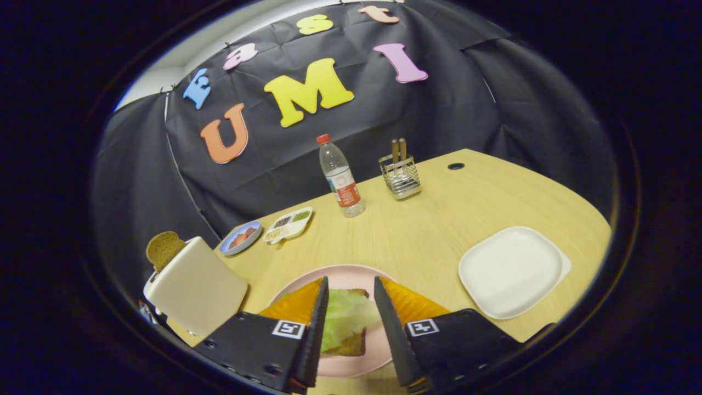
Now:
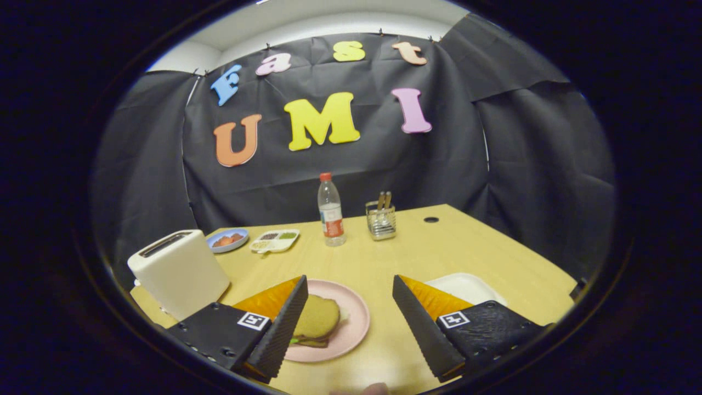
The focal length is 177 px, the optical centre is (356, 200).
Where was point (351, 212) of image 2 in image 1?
[366, 175]
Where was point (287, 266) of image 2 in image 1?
[305, 251]
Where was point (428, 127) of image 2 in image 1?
[423, 75]
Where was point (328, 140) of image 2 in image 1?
[321, 107]
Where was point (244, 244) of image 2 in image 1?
[259, 238]
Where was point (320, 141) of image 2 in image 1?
[312, 110]
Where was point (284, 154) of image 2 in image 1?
[278, 133]
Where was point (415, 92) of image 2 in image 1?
[399, 45]
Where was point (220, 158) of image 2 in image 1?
[215, 157]
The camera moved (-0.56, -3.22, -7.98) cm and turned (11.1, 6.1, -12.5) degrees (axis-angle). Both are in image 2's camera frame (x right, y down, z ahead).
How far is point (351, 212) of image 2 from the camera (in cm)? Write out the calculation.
Match in image 1: (366, 175)
Lens distortion: small
Without the rotation = (366, 175) rotated by (-11.1, -6.1, 12.5) degrees = (349, 210)
Parallax in x = 349 - 351 = -2 px, too small to triangulate
Depth ≈ 90.1 cm
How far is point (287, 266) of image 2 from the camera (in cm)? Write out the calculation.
Match in image 1: (305, 251)
Lens distortion: too large to triangulate
Depth ≈ 40.8 cm
